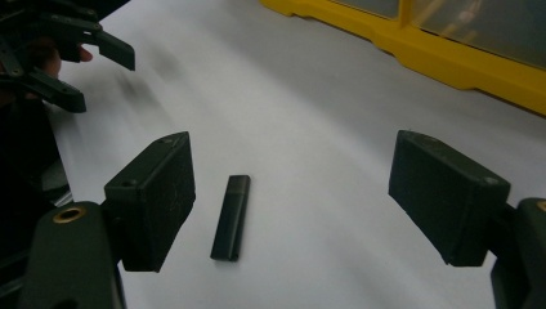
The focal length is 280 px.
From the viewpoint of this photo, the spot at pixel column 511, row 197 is 154 millimeters away.
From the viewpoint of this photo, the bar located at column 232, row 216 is 189 millimeters away.
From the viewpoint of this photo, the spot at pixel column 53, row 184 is 1242 millimeters away.
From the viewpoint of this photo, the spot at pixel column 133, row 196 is 68 millimeters away.
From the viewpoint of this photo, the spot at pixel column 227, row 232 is 184 millimeters away.
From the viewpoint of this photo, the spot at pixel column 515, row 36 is 169 millimeters away.
